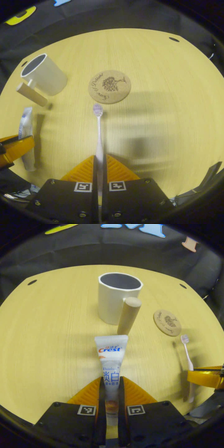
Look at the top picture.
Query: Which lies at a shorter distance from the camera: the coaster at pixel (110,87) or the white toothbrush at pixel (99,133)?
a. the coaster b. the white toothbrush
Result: b
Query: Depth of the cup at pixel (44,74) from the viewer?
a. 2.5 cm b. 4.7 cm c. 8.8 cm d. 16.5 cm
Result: d
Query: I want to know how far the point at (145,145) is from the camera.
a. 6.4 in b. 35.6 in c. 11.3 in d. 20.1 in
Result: a
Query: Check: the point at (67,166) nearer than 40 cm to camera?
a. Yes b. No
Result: a
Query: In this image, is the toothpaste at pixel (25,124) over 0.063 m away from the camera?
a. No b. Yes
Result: b
